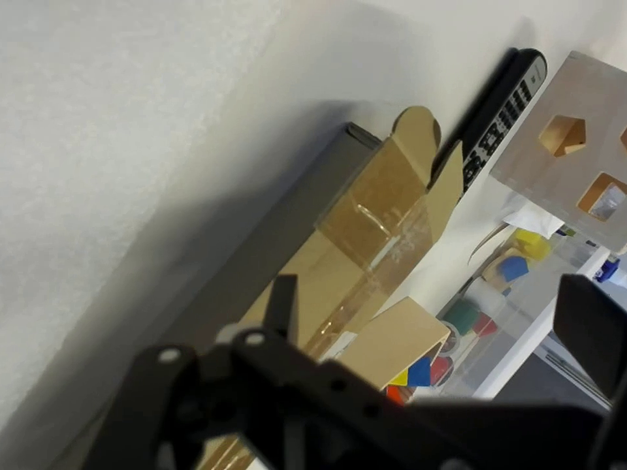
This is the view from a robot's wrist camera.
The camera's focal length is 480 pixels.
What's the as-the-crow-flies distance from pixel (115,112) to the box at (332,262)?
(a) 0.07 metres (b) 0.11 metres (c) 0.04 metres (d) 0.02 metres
(b)
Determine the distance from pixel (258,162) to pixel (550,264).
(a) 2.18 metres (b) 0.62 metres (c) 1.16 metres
(b)
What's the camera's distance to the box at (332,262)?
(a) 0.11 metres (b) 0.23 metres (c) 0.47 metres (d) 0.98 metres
(b)
